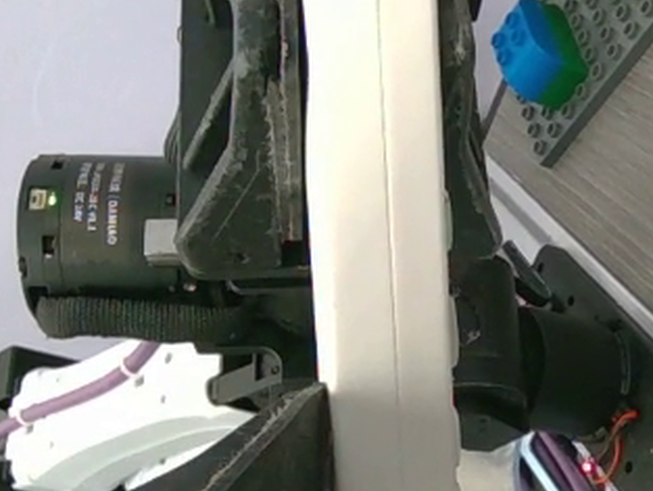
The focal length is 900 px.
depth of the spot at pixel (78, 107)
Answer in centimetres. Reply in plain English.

65 centimetres from the camera.

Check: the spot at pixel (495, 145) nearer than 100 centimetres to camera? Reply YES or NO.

YES

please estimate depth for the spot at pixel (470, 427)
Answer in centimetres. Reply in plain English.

The spot at pixel (470, 427) sits about 39 centimetres away.

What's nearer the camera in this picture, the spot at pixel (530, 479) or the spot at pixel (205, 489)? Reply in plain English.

The spot at pixel (205, 489) is nearer.

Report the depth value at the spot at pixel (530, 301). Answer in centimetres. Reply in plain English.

Somewhere near 51 centimetres.

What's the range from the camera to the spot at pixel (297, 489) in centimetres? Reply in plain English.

It's about 13 centimetres away.

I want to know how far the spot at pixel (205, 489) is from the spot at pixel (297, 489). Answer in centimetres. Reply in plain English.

3 centimetres or so.

